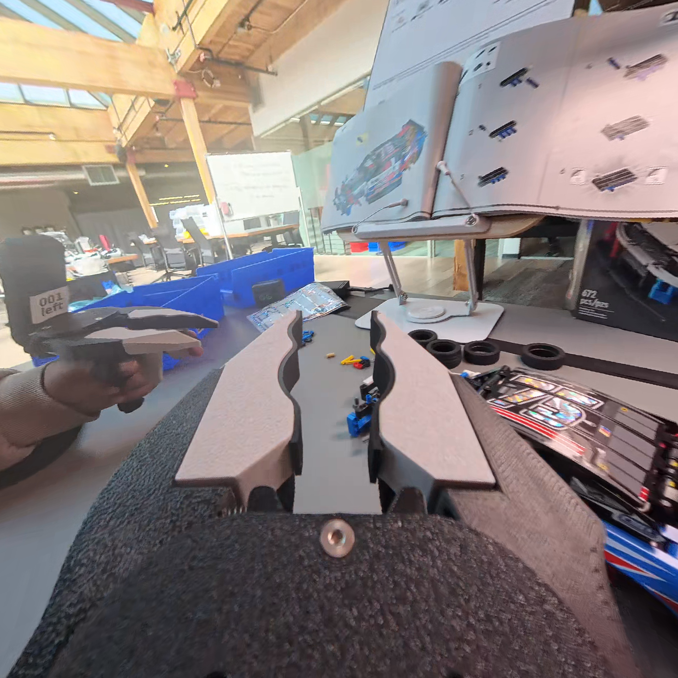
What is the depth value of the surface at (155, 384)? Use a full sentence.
From where the picture was taken, the surface at (155, 384) is about 32.7 cm away.

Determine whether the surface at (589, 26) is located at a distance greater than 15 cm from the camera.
Yes

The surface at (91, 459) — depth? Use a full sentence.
The surface at (91, 459) has a depth from the camera of 30.6 cm.

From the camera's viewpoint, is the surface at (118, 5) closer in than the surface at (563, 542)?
No

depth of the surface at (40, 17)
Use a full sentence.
Measured from the camera, the surface at (40, 17) is 376.9 cm away.

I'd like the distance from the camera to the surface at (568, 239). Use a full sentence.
Judging by eye, the surface at (568, 239) is 346.2 cm from the camera.

